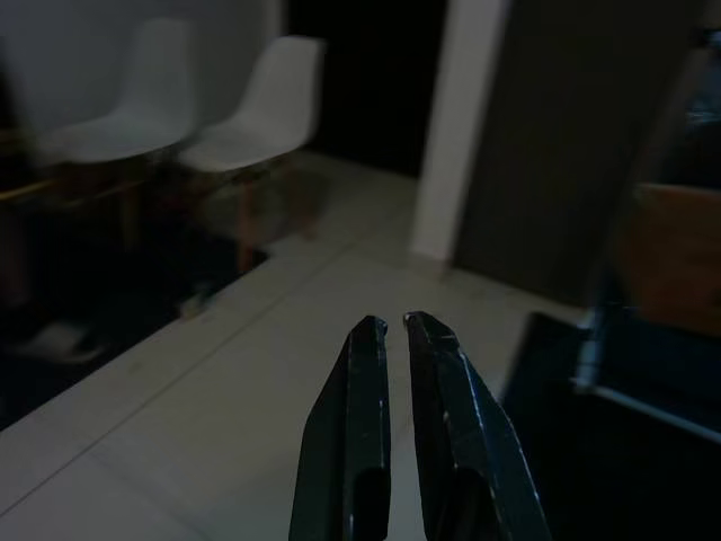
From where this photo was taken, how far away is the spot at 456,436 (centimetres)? Estimated at 6.8 centimetres.
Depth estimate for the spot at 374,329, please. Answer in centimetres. About 9.5 centimetres.
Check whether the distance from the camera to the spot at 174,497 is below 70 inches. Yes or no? yes
